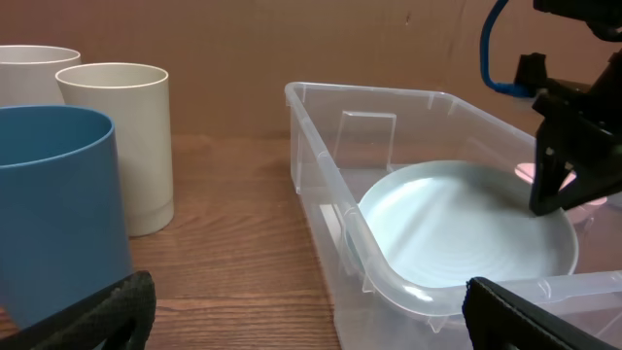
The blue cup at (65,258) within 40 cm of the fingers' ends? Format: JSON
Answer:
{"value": true}
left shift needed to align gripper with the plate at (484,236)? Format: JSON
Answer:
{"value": false}
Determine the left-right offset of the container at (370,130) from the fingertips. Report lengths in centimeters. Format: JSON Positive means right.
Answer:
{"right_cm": 9}
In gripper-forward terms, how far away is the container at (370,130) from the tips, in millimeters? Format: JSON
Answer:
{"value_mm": 421}
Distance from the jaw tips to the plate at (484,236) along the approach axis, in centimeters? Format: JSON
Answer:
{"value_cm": 18}
